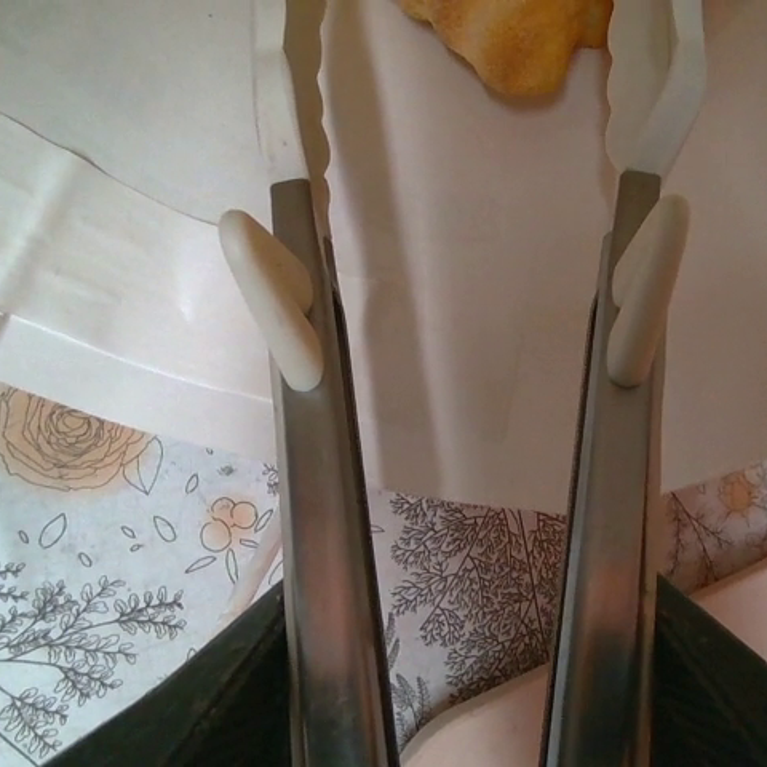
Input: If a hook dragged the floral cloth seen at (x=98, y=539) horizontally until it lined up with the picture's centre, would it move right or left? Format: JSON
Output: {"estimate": "right"}
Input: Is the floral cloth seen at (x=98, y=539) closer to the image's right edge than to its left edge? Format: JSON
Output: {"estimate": "no"}
